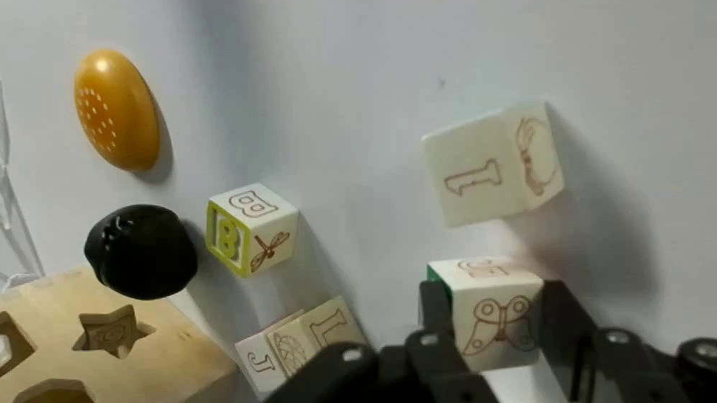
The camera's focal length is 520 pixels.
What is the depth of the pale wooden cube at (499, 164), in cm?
16.5
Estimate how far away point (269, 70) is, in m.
0.236
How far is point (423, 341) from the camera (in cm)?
12.6
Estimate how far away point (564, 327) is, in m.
0.142
